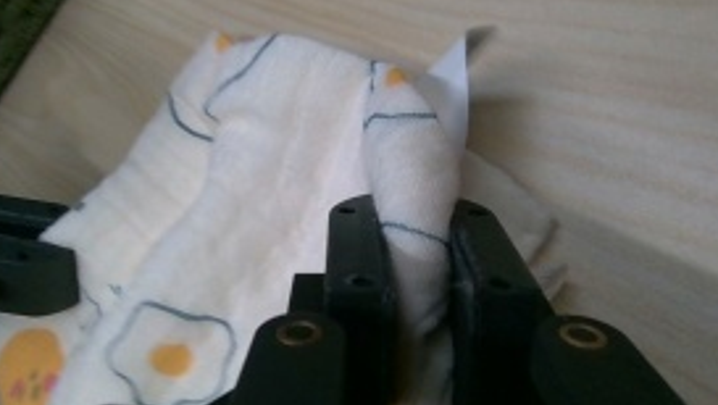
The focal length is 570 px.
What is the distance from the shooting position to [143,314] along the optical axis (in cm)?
12.1

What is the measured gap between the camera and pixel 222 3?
8.20 inches

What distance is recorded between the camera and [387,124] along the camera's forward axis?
9.7cm

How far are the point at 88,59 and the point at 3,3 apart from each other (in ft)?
0.205

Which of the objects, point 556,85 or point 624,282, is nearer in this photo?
point 624,282

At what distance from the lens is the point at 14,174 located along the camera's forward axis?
24.7cm

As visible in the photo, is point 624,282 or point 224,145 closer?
point 624,282

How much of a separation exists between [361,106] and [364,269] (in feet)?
0.136

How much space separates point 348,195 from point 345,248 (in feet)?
0.079

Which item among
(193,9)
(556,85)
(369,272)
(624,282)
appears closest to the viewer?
(369,272)

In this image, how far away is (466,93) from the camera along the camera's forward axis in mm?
130

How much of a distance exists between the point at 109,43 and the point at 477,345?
229 millimetres

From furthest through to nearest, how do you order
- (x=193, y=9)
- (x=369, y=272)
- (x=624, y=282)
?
(x=193, y=9), (x=624, y=282), (x=369, y=272)

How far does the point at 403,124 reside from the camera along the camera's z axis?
9.6cm

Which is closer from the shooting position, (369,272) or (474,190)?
(369,272)

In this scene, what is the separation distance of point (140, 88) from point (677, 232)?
0.616 ft

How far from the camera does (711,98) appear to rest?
0.110 metres

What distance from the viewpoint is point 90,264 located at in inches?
6.55

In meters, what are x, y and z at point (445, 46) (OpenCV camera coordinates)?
(0.022, -0.040, 0.148)

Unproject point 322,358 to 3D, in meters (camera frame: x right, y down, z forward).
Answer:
(-0.004, 0.017, 0.063)

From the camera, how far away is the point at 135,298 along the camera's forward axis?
0.406ft

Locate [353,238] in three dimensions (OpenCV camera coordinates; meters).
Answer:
(-0.001, 0.005, 0.086)
